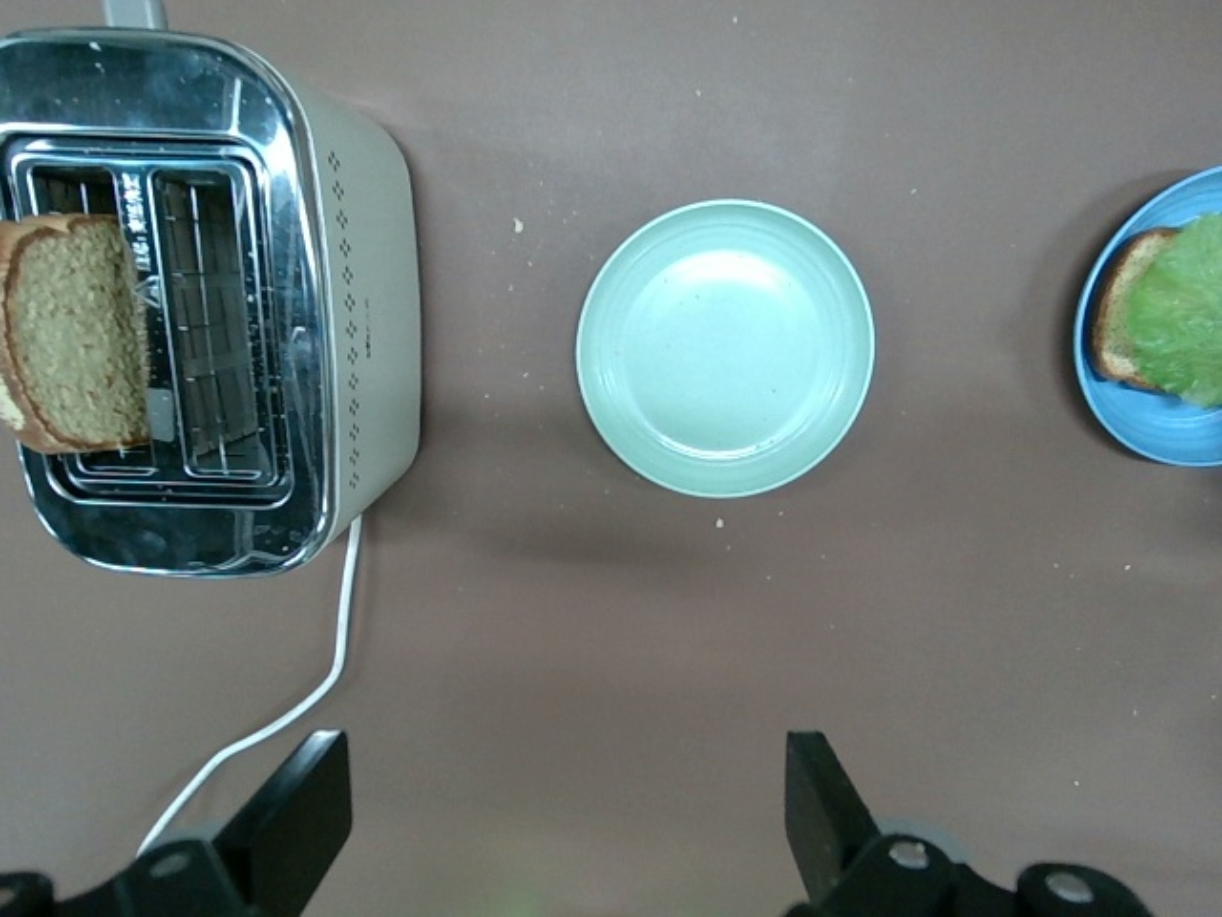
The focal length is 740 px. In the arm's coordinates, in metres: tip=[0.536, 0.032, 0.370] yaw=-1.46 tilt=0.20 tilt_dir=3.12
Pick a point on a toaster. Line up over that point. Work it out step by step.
Toaster: at (260, 201)
Where the gripper would land: (616, 406)
Gap right in the picture ≈ -0.151 m
Gap up in the picture ≈ 0.128 m
Picture right, in the arm's axes = (cos(yaw), sin(yaw)) = (cos(-1.46), sin(-1.46)) = (0.111, -0.994)
Picture up, in the arm's axes = (-sin(yaw), cos(yaw)) = (0.994, 0.111)
Move = gap right · picture right + gap up · picture up = -0.151 · (0.111, -0.994) + 0.128 · (0.994, 0.111) = (0.110, 0.164) m
New position = tip + move = (0.536, 0.032) + (0.110, 0.164) = (0.646, 0.196) m
Length of the move = √(0.110² + 0.164²) = 0.197 m
Lined up to begin with (within 0.02 m)? 0.197 ≥ 0.02, so no
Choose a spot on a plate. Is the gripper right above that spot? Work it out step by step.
Plate: at (728, 325)
Where the gripper would land: (616, 406)
Gap right in the picture ≈ 0.077 m
Gap up in the picture ≈ 0.053 m
Picture right, in the arm's axes = (cos(yaw), sin(yaw)) = (cos(-1.46), sin(-1.46)) = (0.111, -0.994)
Picture up, in the arm's axes = (-sin(yaw), cos(yaw)) = (0.994, 0.111)
Move = gap right · picture right + gap up · picture up = 0.077 · (0.111, -0.994) + 0.053 · (0.994, 0.111) = (0.061, -0.071) m
New position = tip + move = (0.536, 0.032) + (0.061, -0.071) = (0.597, -0.039) m
Length of the move = √(0.061² + (-0.071)²) = 0.094 m
Lined up (within 0.02 m)? 0.094 ≥ 0.02, so no
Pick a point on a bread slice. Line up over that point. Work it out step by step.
Bread slice: at (73, 354)
Where the gripper would land: (616, 406)
Gap right in the picture ≈ -0.234 m
Gap up in the picture ≈ 0.065 m
Picture right, in the arm's axes = (cos(yaw), sin(yaw)) = (cos(-1.46), sin(-1.46)) = (0.111, -0.994)
Picture up, in the arm's axes = (-sin(yaw), cos(yaw)) = (0.994, 0.111)
Move = gap right · picture right + gap up · picture up = -0.234 · (0.111, -0.994) + 0.065 · (0.994, 0.111) = (0.039, 0.240) m
New position = tip + move = (0.536, 0.032) + (0.039, 0.240) = (0.575, 0.272) m
Length of the move = √(0.039² + 0.240²) = 0.243 m
Lined up to begin with (within 0.02 m)? 0.243 ≥ 0.02, so no
